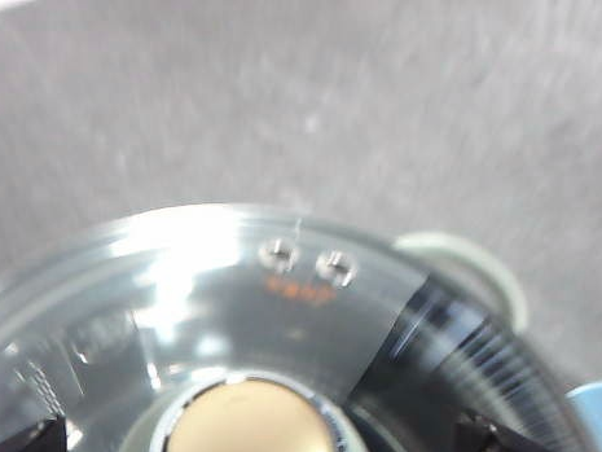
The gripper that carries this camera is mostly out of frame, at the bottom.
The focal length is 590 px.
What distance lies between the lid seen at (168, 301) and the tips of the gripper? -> Around 0.119 m, I'd say.
